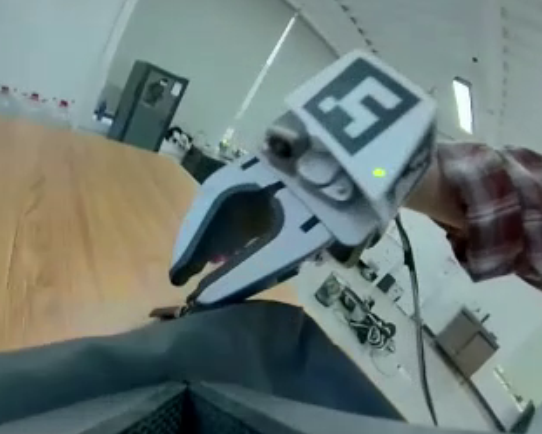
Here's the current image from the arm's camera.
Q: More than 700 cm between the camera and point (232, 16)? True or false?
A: False
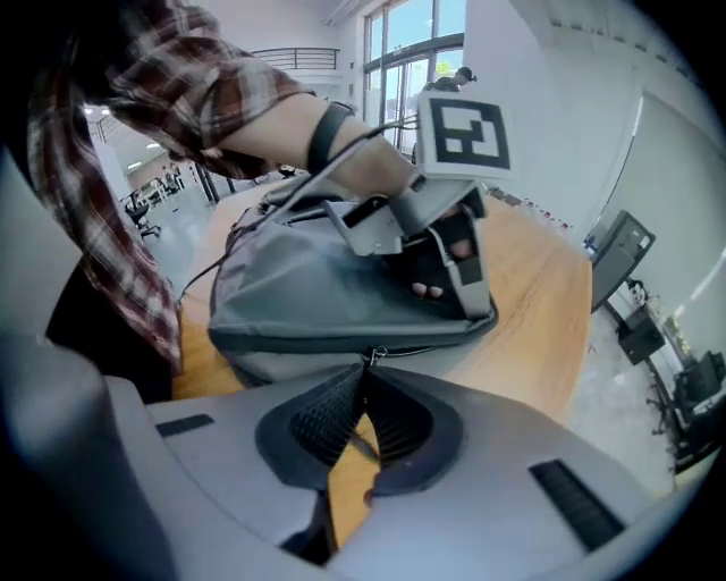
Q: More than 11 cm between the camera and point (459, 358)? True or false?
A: True
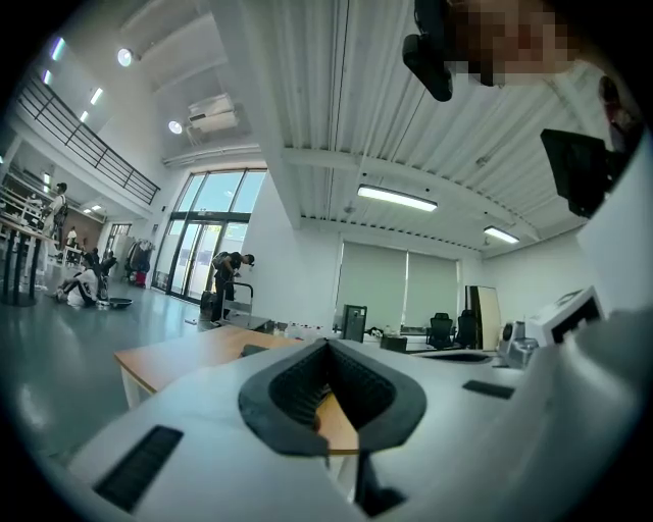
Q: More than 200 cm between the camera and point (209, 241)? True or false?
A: True
